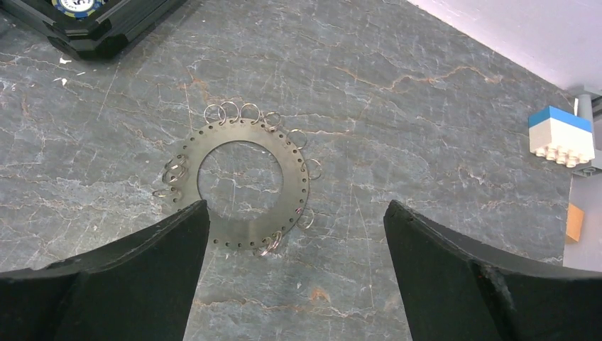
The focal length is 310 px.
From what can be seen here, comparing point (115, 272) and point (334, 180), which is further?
point (334, 180)

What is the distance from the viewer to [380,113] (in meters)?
0.38

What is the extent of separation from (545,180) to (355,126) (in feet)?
0.88

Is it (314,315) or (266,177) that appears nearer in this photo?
(314,315)

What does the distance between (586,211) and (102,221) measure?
0.58 metres

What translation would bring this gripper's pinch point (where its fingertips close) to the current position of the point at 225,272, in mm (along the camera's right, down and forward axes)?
(-66, 76, 131)

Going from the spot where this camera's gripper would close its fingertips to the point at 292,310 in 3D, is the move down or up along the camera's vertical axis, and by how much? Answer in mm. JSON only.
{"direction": "down", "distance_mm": 111}

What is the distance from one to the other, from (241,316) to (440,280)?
22.4cm

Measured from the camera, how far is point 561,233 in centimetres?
37.5

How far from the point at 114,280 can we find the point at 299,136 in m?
0.28

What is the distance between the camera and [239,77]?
354mm

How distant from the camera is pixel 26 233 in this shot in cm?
25.8

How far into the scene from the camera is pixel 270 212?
1.007ft

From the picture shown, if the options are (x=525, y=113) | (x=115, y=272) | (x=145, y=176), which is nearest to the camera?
(x=115, y=272)

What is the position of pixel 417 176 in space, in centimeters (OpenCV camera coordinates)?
(13.8, 0.6, 35.9)

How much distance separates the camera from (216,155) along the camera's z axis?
1.040 feet

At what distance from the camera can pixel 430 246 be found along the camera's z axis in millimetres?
97

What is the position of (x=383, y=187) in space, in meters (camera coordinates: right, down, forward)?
(0.094, 0.018, 0.344)

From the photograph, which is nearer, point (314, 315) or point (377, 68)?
point (314, 315)

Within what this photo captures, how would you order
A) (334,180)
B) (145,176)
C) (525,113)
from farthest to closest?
(525,113) > (334,180) > (145,176)

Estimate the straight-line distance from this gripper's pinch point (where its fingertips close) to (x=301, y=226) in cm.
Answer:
16.5

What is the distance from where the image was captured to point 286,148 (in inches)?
13.11

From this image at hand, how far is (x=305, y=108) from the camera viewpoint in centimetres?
35.8

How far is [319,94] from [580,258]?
1.278ft

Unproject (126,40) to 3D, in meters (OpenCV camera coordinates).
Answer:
(-0.181, -0.138, 0.319)

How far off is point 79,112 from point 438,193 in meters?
0.39

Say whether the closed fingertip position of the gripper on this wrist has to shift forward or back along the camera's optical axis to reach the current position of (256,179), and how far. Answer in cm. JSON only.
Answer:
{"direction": "forward", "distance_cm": 16.7}
